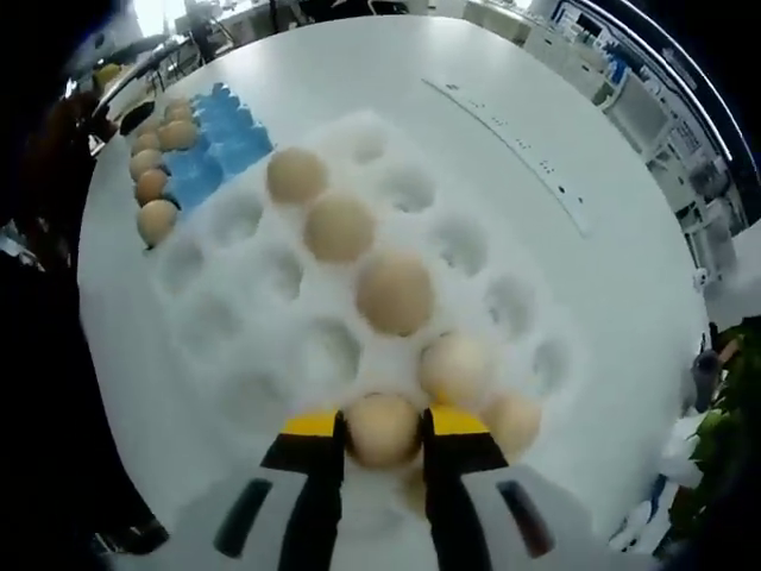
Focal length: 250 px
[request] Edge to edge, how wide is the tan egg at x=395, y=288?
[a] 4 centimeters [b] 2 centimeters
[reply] a
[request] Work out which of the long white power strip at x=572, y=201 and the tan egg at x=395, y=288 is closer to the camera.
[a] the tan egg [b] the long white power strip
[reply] a
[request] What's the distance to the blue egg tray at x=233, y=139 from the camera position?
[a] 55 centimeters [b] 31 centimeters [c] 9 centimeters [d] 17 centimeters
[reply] d
